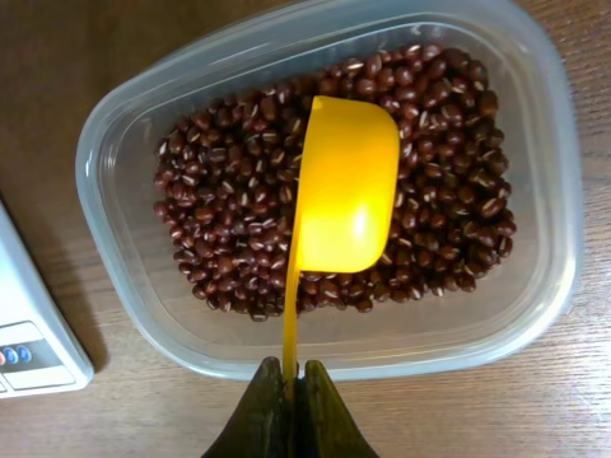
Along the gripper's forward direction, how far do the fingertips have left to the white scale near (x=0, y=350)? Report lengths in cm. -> Around 14.8 cm forward.
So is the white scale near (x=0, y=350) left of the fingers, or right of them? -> It's left for the white scale near (x=0, y=350).
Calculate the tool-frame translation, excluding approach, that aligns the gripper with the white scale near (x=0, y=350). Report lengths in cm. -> It's 20.6 cm left and 12.3 cm down.
